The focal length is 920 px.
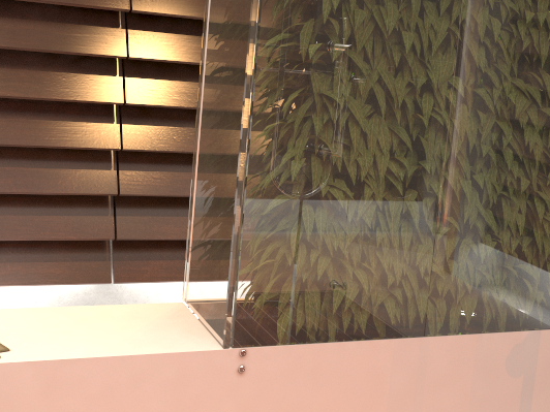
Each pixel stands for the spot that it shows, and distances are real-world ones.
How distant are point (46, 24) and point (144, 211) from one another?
2.85ft

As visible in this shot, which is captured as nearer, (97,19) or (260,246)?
(260,246)

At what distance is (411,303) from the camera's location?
2.18 m

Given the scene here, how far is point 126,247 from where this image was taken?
4026 millimetres

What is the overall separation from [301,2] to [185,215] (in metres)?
2.22

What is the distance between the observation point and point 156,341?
2.06 metres

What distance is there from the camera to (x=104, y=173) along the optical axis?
389cm

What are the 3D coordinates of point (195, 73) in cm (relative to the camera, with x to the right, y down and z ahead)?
(-34, -57, 397)

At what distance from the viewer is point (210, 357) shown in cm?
203

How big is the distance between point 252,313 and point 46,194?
2.06 m

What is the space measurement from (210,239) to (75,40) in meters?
1.86

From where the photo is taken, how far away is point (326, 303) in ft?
6.89

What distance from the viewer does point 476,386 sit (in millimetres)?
2299

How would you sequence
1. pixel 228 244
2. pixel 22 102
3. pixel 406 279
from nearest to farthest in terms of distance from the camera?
pixel 228 244, pixel 406 279, pixel 22 102

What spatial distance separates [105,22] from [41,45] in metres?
0.28

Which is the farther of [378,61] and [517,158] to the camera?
[517,158]

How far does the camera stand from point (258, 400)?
2094mm

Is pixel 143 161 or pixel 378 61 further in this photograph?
pixel 143 161

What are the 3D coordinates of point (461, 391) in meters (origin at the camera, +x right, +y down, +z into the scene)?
(0.47, 0.47, 2.29)

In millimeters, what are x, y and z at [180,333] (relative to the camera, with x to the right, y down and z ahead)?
(-211, 287, 2126)

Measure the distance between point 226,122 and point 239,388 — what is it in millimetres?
591

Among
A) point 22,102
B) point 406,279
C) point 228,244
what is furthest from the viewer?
point 22,102

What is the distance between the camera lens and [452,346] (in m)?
2.25
